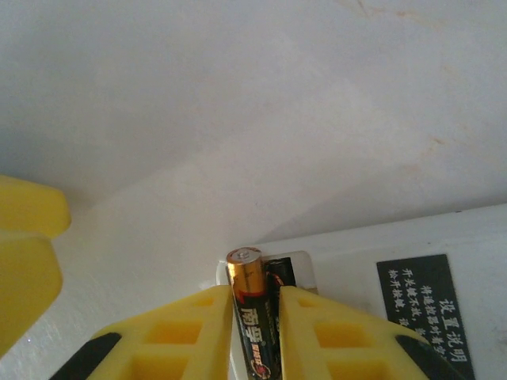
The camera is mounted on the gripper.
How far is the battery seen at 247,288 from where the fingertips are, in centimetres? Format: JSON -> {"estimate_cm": 0.7}
